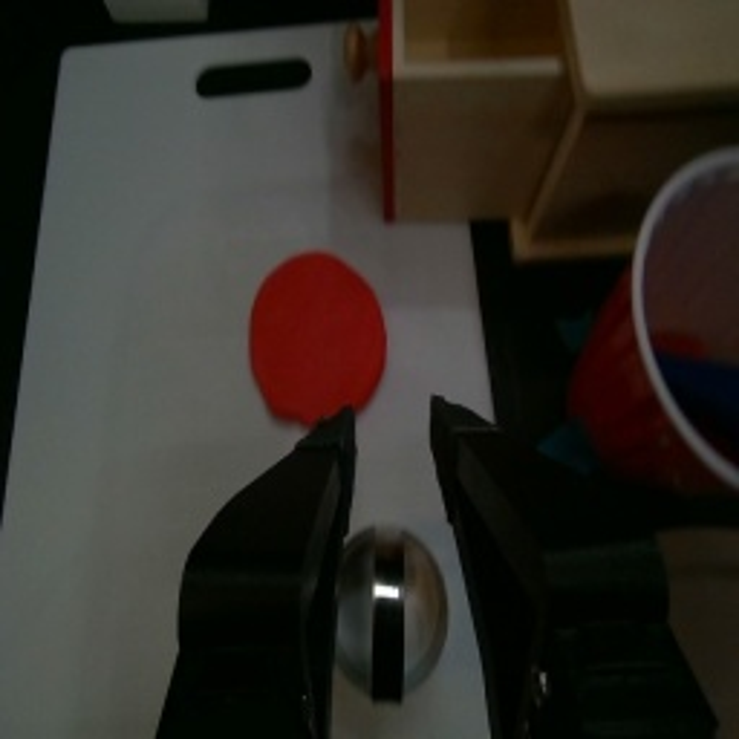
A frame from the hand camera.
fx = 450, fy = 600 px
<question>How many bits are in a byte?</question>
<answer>Eight bits</answer>
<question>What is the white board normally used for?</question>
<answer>Cutting food on</answer>
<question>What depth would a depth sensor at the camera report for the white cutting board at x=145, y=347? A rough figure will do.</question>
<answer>273 millimetres</answer>
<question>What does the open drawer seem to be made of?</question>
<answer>It seems to be made of light wood, with a red front.</answer>
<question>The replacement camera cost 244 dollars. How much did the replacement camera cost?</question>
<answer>244 dollars</answer>
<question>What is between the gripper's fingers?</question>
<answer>A shiny, rounded silver object is between the fingers.</answer>
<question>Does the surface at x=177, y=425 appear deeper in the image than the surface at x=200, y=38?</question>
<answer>No</answer>
